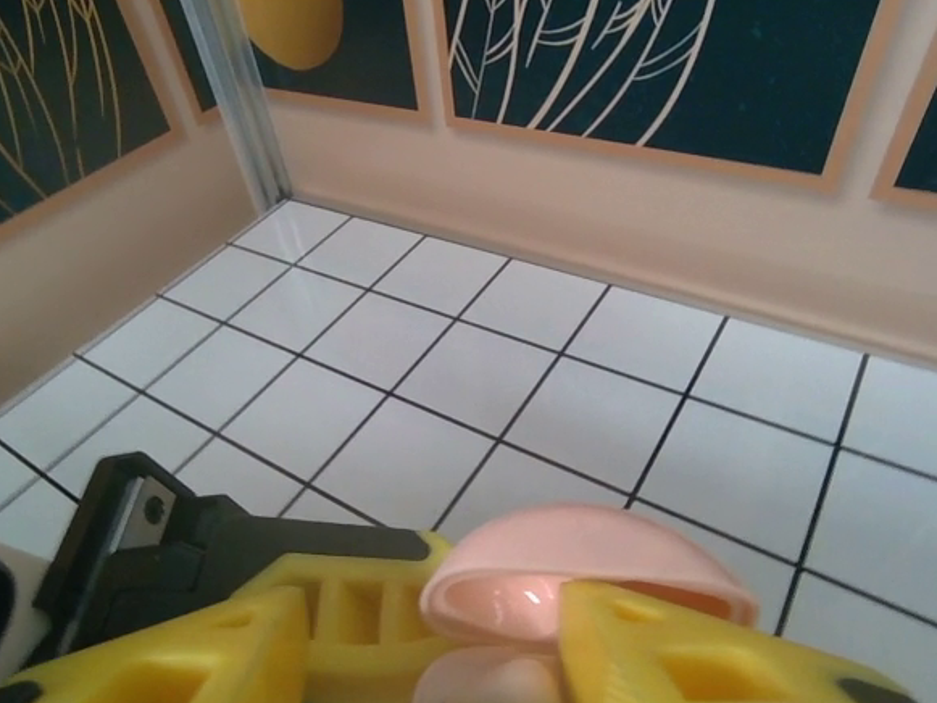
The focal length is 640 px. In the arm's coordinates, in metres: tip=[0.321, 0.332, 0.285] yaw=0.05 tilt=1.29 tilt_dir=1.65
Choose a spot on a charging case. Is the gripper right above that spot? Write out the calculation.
Charging case: at (591, 561)
Going straight down, the gripper lands at: (434, 617)
Offset right in the picture ≈ 0.022 m
Offset up in the picture ≈ 0.003 m
Picture right, in the arm's axes = (cos(yaw), sin(yaw)) = (cos(0.05), sin(0.05)) = (0.999, 0.050)
Picture up, in the arm's axes = (-sin(yaw), cos(yaw)) = (-0.050, 0.999)
Move = offset right · picture right + offset up · picture up = 0.022 · (0.999, 0.050) + 0.003 · (-0.050, 0.999) = (0.022, 0.004) m
Target = tip + move = (0.321, 0.332) + (0.022, 0.004) = (0.343, 0.336) m
Distance to move = √(0.022² + 0.004²) = 0.022 m
Lined up (within 0.02 m)? 0.022 ≥ 0.02, so no
